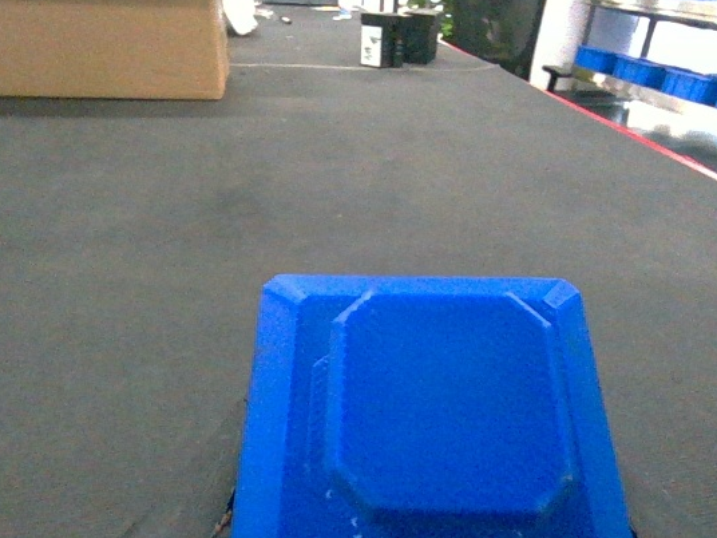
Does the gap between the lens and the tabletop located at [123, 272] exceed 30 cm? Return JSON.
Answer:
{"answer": true}
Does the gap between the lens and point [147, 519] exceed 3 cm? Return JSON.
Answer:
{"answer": true}
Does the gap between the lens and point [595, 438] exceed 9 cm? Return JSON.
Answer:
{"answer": false}
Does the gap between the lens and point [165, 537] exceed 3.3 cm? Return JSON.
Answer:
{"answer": true}
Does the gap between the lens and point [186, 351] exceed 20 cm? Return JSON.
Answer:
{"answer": true}
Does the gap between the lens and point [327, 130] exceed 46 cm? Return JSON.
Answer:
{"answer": true}
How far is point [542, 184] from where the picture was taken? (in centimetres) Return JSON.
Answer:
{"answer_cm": 78.9}
